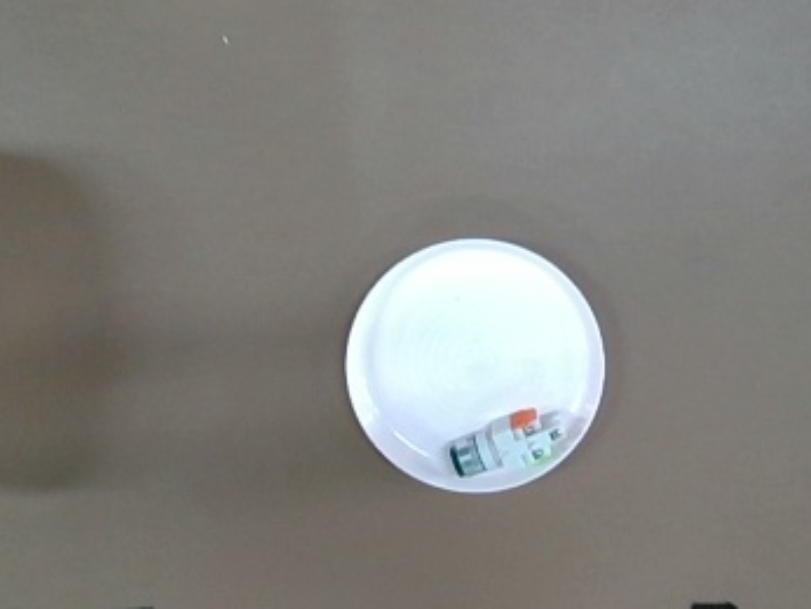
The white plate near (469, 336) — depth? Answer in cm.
65.9 cm.

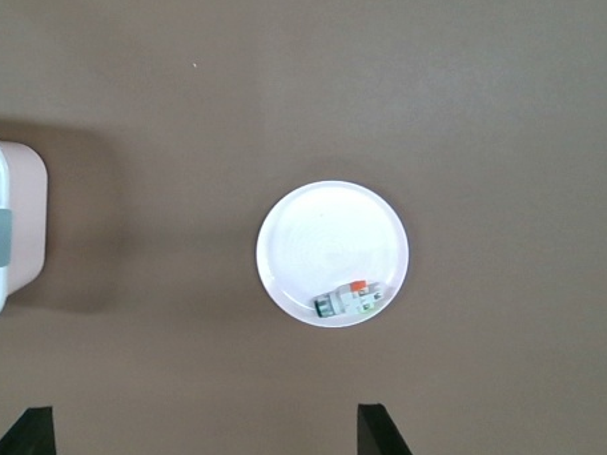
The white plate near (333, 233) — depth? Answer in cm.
64.4 cm.

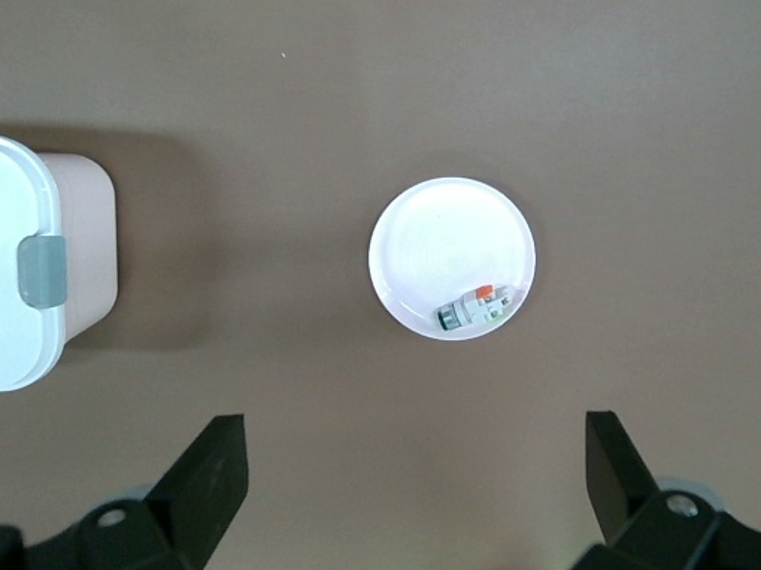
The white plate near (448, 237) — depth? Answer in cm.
65.2 cm.

